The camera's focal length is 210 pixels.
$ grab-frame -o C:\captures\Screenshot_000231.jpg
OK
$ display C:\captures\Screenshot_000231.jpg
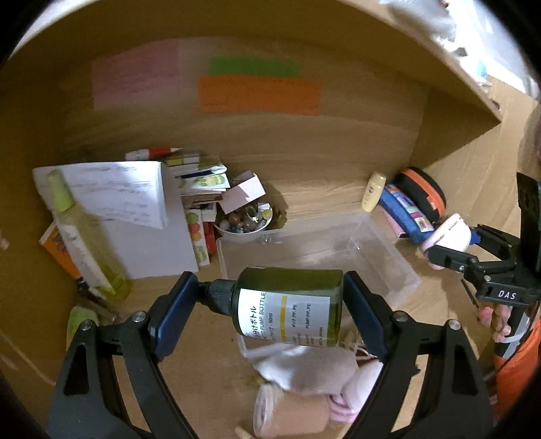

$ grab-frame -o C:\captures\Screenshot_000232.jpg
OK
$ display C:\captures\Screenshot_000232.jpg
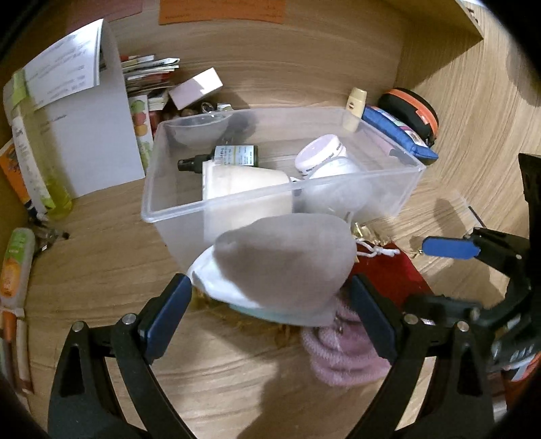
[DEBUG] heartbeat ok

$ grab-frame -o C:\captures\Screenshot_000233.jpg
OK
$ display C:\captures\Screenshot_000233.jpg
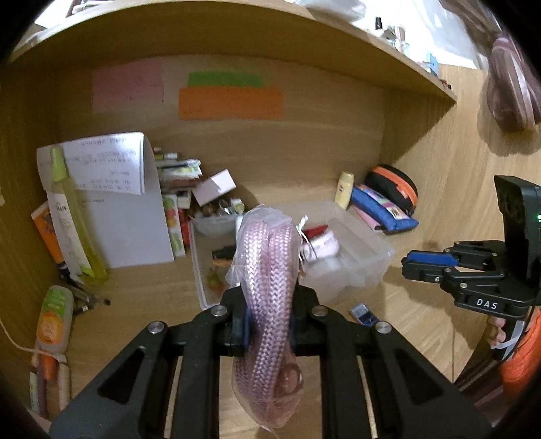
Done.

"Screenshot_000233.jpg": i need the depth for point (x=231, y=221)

318 millimetres

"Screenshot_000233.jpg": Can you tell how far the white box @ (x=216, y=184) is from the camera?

337 millimetres

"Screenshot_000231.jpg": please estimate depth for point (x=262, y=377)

200 millimetres

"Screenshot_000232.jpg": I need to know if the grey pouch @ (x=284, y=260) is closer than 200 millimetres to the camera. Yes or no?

Yes

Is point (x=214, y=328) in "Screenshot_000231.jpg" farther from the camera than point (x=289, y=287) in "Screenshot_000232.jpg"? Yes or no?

Yes

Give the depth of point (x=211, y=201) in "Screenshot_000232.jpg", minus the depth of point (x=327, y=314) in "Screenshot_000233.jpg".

35 millimetres

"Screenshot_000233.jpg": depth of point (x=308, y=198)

510 millimetres

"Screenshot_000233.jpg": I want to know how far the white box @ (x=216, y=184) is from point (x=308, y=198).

253 millimetres

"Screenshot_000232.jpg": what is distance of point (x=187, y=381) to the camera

98 millimetres

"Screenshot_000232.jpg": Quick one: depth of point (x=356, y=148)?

263 millimetres

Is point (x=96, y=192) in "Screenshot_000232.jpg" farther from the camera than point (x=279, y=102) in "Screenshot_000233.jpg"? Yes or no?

No

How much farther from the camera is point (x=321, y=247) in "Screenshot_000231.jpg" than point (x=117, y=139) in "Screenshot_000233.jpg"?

176 millimetres

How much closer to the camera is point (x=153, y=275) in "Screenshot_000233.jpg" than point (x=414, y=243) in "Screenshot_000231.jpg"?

123 millimetres

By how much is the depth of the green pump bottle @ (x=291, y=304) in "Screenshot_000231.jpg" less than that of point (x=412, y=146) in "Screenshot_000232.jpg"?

206 millimetres

